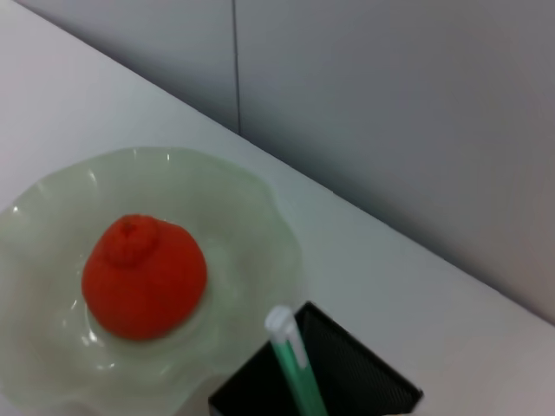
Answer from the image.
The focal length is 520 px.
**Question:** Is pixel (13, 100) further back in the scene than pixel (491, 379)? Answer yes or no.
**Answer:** Yes.

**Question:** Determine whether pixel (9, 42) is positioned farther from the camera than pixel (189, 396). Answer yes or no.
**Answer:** Yes.

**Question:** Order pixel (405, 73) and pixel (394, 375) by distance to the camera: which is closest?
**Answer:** Pixel (394, 375).

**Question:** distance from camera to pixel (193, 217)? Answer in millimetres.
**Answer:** 431 mm.

